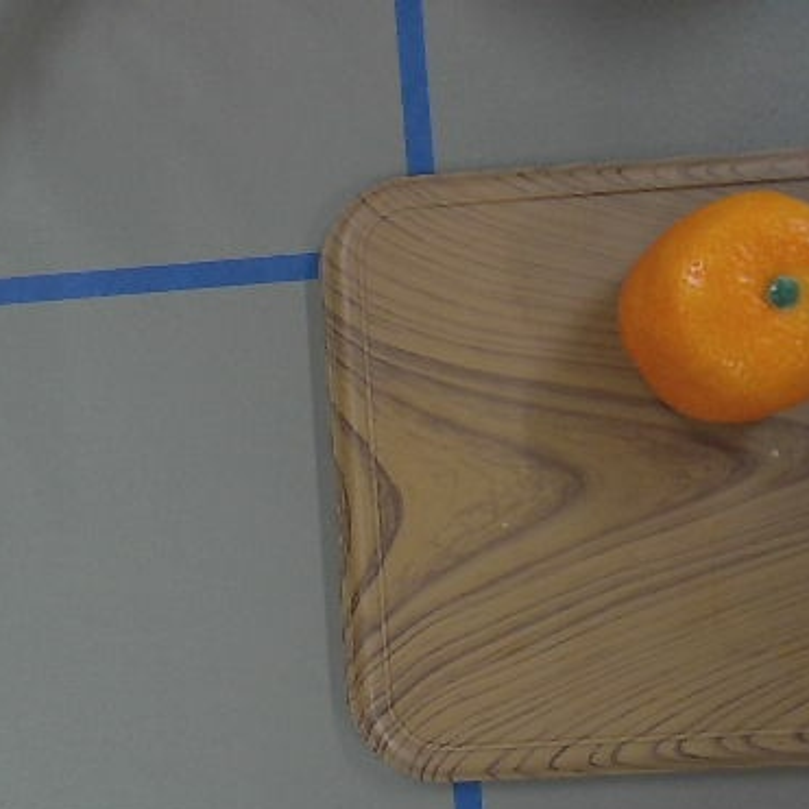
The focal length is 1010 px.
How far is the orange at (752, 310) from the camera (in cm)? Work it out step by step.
Physical span ≈ 6.8 cm
Edges: (701, 208), (799, 405)
Apparent span = √((799 - 701)² + (405 - 208)²) = 220 px
Distance = focal length × physical span / apparent span = 1010 × 6.8 / 220 = 31.2 cm
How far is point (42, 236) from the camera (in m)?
0.38
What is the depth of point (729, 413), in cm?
31.9
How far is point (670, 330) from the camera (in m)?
0.31
